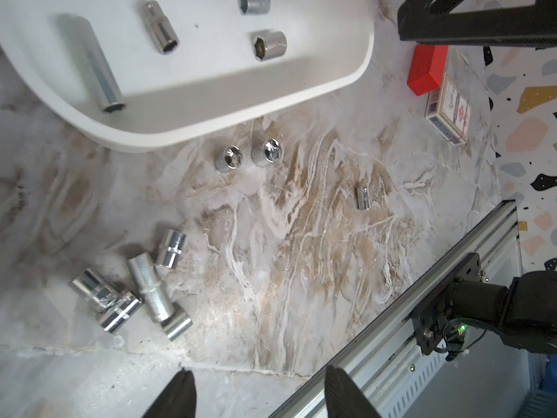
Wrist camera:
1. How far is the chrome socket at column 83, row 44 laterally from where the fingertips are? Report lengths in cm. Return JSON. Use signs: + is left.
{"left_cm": 10.6}
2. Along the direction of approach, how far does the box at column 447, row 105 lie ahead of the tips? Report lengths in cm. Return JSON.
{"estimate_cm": 34.0}
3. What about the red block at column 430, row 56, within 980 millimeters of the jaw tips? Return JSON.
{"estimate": true}
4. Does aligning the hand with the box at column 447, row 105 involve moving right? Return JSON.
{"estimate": true}
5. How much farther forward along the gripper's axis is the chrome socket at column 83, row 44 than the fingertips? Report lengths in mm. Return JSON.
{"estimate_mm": 124}
